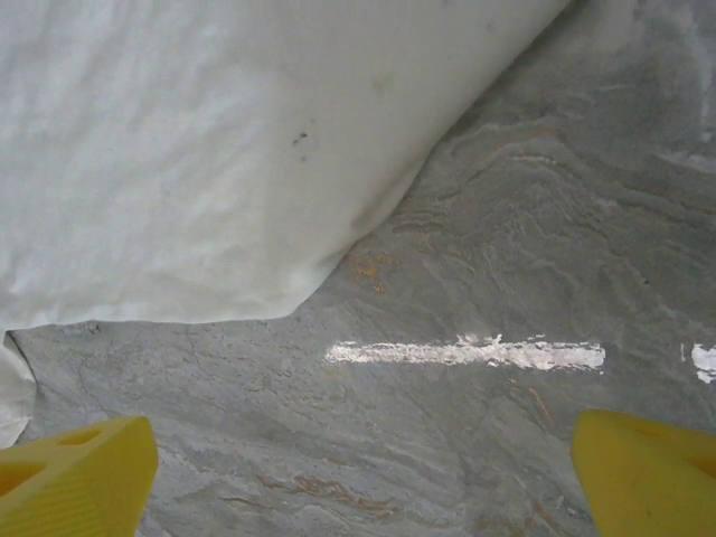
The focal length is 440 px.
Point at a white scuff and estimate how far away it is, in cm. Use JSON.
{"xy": [465, 355], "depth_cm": 14.9}
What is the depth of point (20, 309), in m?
0.27
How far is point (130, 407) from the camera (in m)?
0.26
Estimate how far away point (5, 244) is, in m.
0.25
